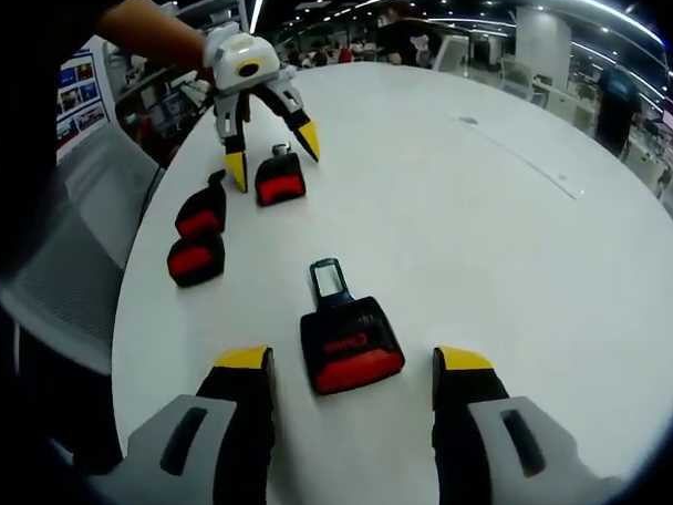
Which has the larger distance to the camera, the point at (463, 168) or the point at (379, 439)?
point at (463, 168)

What's the straight distance from the point at (515, 328) over to the point at (403, 412)? Measure in m. Number only.
0.091

Work out how far the point at (515, 328) is from the camera's viewpoint. Measure in m. Number only.
0.117

If you measured straight from the point at (463, 168) to the point at (421, 288) with a ruler, what would you get? Measure in m. Number only.
0.179

